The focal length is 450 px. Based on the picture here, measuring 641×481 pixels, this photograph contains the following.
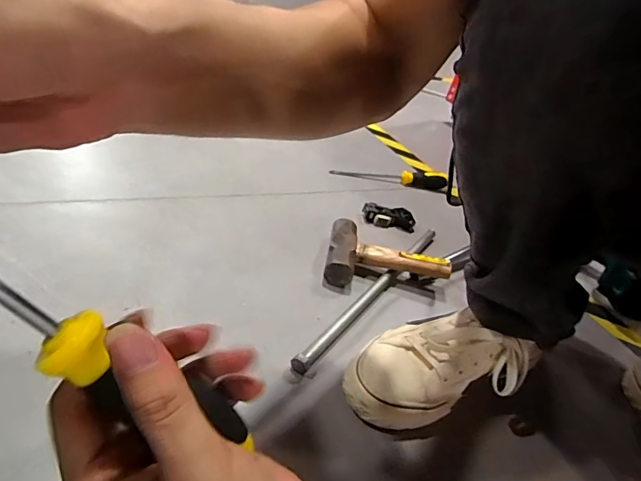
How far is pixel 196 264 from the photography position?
1.796 ft

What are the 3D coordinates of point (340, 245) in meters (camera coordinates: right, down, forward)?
(0.026, 0.007, 0.583)

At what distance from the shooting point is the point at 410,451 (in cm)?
41.6

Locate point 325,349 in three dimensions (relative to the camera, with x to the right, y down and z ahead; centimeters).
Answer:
(0.5, 11.6, 48.1)

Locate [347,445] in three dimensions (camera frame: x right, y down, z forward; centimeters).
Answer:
(2.4, 18.3, 40.2)

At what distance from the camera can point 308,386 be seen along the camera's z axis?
443 mm

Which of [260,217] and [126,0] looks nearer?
[126,0]

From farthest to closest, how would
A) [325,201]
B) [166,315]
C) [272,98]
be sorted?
[325,201], [166,315], [272,98]

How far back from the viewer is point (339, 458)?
388mm

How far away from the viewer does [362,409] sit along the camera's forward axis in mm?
418

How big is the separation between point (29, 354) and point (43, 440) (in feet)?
0.291

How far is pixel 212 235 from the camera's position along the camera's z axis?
61.9 cm

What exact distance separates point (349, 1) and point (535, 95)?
0.155 m

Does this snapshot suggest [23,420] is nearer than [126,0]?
No

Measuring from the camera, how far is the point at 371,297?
1.871ft

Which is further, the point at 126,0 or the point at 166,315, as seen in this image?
the point at 166,315

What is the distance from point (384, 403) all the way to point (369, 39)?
0.998 ft

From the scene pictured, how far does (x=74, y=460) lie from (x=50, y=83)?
5.25 inches

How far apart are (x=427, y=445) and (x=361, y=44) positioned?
35.5 centimetres

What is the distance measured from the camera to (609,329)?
0.658 m

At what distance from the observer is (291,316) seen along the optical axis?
0.518 metres

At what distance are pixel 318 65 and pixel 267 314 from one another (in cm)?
30.9

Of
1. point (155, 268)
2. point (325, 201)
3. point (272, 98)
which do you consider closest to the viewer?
point (272, 98)
